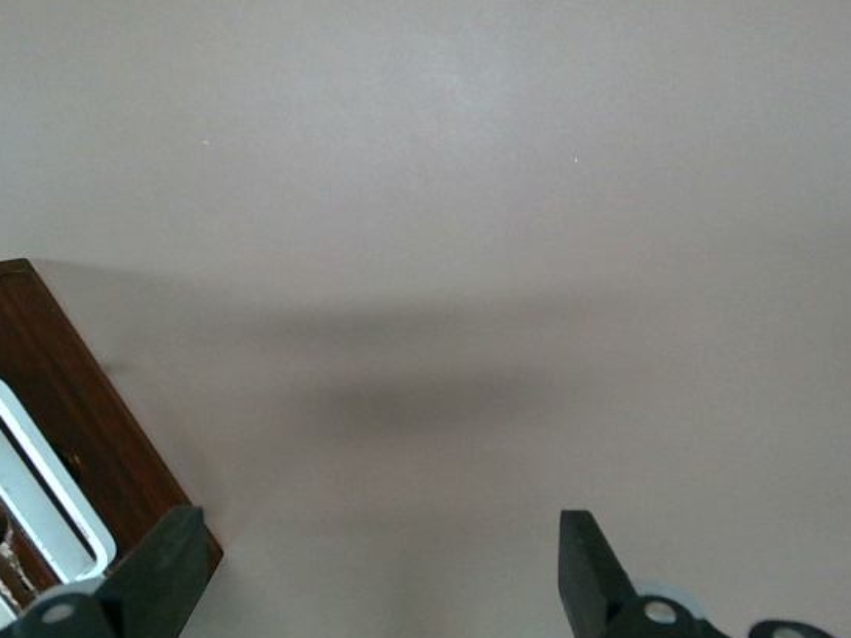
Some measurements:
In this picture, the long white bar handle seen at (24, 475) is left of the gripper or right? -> left
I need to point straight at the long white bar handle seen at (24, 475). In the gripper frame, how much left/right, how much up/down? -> left 0.275 m, down 0.122 m
